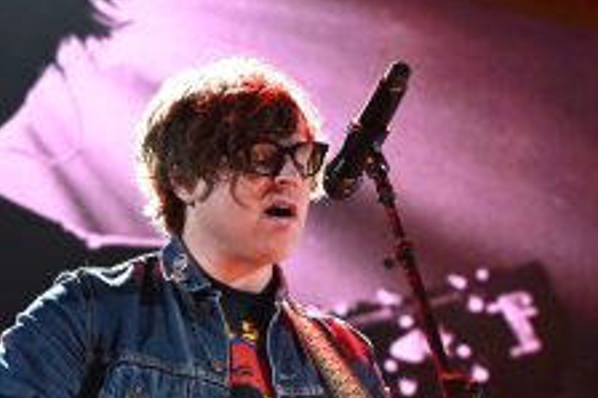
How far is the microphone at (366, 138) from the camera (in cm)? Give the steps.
Opposite edges: (409, 64), (329, 197)
Physical size parallel to the image plane ≈ 29.9 cm
Size in the image = sqrt((409 - 329)^2 + (197 - 64)^2) = 155 px
Focal length ≈ 1490 px
Distance = focal length * physical size / size in the image = 1490 * 29.9 / 155 = 287.4 cm
